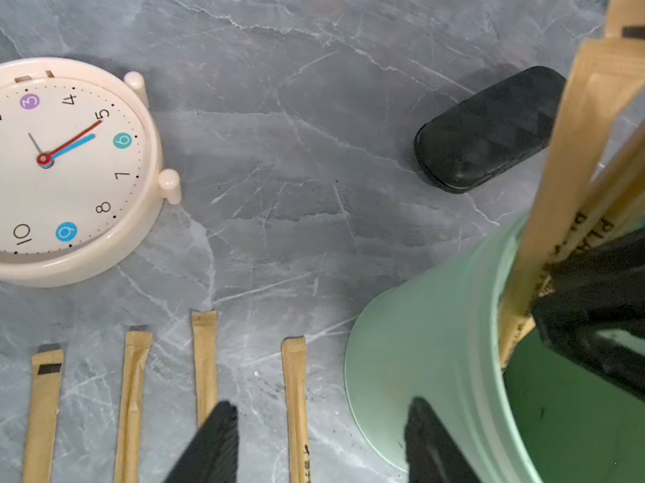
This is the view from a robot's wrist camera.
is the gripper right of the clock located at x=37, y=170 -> yes
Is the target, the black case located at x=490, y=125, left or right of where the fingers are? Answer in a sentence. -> Relative to the end effector, the black case located at x=490, y=125 falls on the right.
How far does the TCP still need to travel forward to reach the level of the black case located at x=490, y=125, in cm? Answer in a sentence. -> Counting only the direction the gripper points, the black case located at x=490, y=125 is ahead of the jaw tips by 22.6 cm.
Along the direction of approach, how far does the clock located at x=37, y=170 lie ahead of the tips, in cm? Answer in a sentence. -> Counting only the direction the gripper points, the clock located at x=37, y=170 is ahead of the jaw tips by 14.5 cm.
